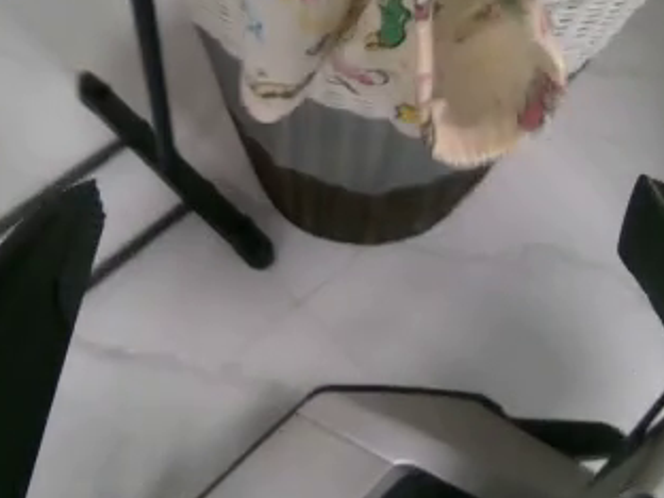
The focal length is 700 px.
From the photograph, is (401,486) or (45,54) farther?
(45,54)

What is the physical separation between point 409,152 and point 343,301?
10.08 inches

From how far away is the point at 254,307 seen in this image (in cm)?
88.1

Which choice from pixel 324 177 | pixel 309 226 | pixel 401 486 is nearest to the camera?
pixel 401 486

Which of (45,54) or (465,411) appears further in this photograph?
(45,54)

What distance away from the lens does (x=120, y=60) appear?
104.0cm

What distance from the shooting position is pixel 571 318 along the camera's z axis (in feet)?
3.054

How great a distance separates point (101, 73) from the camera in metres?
1.024

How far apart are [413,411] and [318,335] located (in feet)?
0.991

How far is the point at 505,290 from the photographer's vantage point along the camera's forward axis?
0.938 m

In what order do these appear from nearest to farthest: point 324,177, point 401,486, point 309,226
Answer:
point 401,486, point 324,177, point 309,226

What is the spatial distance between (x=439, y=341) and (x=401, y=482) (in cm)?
35.1

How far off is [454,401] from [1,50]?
859mm

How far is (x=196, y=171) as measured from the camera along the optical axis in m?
0.941

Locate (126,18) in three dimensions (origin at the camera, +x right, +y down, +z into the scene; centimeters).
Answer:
(-32.9, -37.1, 107.8)

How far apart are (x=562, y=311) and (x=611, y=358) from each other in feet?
0.274

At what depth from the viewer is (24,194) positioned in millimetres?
913

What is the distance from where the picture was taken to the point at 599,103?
1.107 m

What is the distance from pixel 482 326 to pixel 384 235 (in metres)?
0.174

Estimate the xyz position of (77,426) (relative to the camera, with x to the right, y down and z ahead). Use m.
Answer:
(-0.292, 0.204, 0.788)

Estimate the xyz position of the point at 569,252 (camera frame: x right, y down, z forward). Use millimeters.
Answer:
(332, 4, 976)

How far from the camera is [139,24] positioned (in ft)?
2.283

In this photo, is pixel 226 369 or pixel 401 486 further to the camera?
pixel 226 369
